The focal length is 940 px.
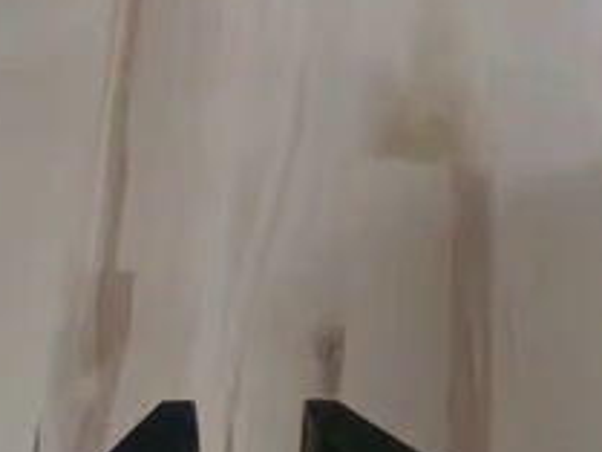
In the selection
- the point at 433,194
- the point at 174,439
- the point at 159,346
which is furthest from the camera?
the point at 433,194

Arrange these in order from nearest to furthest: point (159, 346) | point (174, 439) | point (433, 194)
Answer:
point (174, 439) < point (159, 346) < point (433, 194)

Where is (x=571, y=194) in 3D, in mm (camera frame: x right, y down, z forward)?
(84, -10, 312)

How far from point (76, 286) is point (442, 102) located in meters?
0.135

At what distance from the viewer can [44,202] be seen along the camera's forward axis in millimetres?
291

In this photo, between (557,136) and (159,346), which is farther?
(557,136)

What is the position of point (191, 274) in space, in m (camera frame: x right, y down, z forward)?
(-0.034, 0.015, 0.287)

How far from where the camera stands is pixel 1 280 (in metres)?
0.279

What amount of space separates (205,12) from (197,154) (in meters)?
0.054

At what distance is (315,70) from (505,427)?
0.427 feet

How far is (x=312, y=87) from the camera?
318mm

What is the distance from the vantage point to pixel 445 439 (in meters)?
0.276

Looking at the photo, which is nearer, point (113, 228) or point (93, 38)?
point (113, 228)

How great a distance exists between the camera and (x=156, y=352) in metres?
0.276

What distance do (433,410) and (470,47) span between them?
0.415 ft

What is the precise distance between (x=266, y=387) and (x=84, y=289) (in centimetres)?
6.3

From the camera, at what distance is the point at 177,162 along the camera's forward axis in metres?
0.301

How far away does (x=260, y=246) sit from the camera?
0.293 meters

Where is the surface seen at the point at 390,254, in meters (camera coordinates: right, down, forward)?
(0.027, 0.009, 0.297)

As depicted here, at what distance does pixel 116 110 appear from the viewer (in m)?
0.307

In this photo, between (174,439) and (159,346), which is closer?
(174,439)

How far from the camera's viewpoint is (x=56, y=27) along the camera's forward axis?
1.040 ft

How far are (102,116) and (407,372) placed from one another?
12.7 cm
